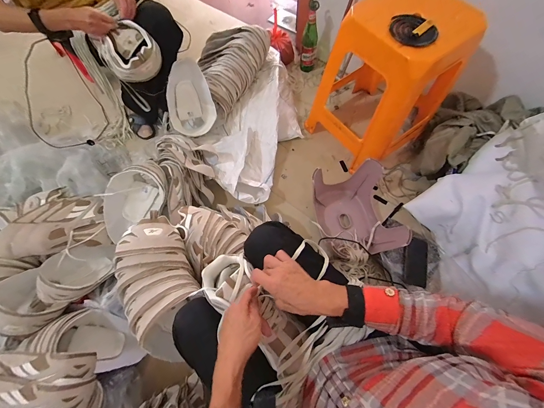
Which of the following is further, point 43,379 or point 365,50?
point 365,50

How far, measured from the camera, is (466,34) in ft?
2.172

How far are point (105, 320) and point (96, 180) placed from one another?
1.690 ft

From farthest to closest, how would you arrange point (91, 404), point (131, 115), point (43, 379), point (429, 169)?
point (131, 115), point (429, 169), point (91, 404), point (43, 379)

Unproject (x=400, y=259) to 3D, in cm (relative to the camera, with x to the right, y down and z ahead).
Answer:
(44.9, 19.4, 83.4)

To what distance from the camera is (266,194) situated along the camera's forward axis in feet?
2.944

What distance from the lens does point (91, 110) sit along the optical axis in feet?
3.943

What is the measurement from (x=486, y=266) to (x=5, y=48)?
114.68 inches

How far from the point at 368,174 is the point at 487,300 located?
53.2 cm

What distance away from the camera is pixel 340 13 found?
3.436ft

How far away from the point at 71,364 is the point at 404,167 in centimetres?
127.7

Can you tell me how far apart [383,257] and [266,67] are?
37.47 inches

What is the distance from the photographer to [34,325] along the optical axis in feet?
2.254

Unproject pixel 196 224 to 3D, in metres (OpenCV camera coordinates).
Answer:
(-0.195, 0.052, 0.617)

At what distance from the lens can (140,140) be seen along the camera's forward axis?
3.669 feet

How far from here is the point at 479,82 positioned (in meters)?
1.011

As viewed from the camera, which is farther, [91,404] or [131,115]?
[131,115]

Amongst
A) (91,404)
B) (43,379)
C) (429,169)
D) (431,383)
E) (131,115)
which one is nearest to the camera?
(431,383)

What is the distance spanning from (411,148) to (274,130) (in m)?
0.614

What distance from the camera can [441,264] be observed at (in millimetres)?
835

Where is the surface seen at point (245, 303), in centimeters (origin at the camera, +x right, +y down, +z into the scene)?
(-4.2, 15.9, 38.2)

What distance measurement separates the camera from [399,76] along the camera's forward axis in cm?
63.0

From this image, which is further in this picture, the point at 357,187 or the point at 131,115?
the point at 131,115
